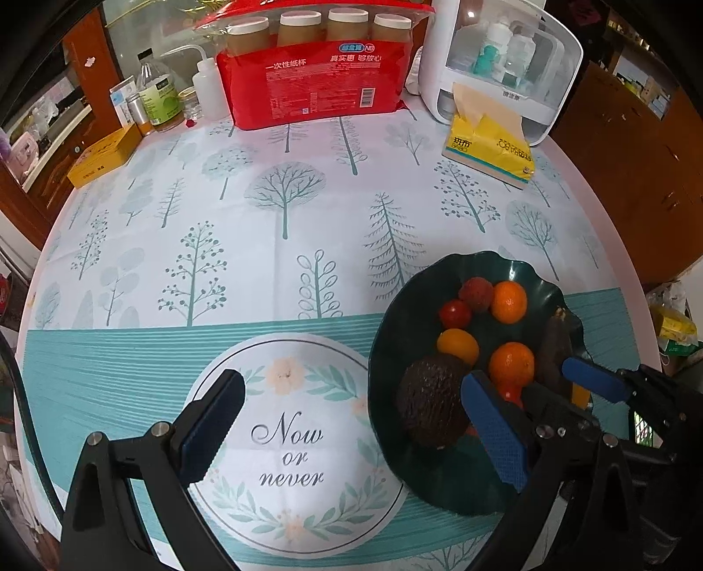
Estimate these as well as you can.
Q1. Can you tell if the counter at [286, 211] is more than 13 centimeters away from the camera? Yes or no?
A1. Yes

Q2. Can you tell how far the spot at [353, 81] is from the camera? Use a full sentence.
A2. The spot at [353, 81] sits 30.4 centimeters from the camera.

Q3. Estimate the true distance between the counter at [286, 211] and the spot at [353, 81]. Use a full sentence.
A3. The distance from the counter at [286, 211] to the spot at [353, 81] is 23.6 centimeters.

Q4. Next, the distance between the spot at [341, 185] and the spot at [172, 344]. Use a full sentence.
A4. From the spot at [341, 185] to the spot at [172, 344] it is 25.1 centimeters.

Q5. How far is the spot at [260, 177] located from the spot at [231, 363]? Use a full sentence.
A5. A string stretched from the spot at [260, 177] to the spot at [231, 363] would measure 22.5 centimeters.

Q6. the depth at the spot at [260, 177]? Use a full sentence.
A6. The spot at [260, 177] has a depth from the camera of 30.1 centimeters.

